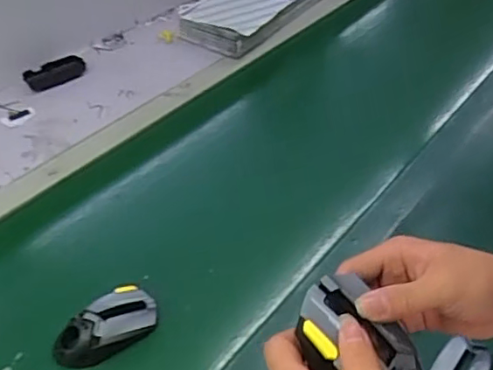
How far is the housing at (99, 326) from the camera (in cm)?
66.1
